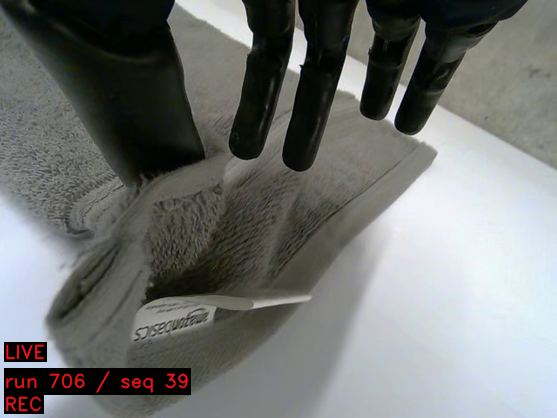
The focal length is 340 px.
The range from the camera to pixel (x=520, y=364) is 29.8 cm.
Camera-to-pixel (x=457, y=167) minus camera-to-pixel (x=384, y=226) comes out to 11.4 cm.
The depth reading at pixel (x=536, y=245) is 41.3 cm.
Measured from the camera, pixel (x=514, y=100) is 55.1 cm away.
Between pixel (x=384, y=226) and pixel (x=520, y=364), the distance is 16.8 cm.
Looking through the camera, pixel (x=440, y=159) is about 48.1 cm away.
